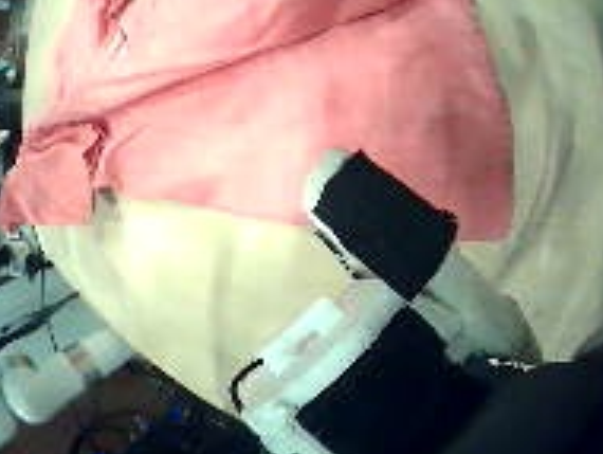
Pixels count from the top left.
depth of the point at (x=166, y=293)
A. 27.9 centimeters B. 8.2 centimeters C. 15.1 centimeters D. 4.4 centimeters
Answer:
A.
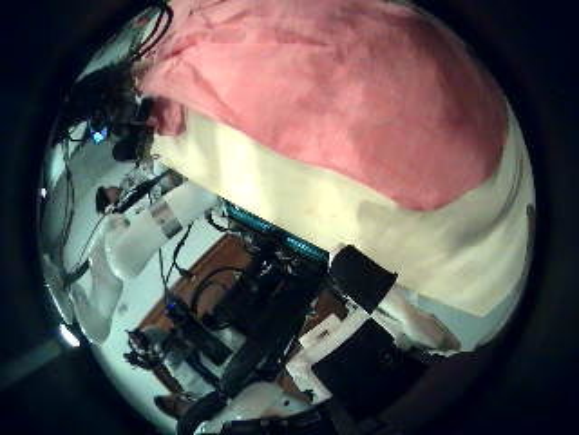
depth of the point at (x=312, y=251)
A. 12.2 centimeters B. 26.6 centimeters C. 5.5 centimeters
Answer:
B.
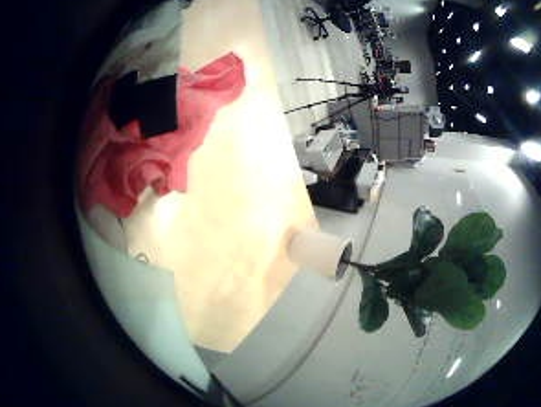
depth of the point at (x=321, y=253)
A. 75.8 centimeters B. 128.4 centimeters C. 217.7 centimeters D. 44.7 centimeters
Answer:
D.
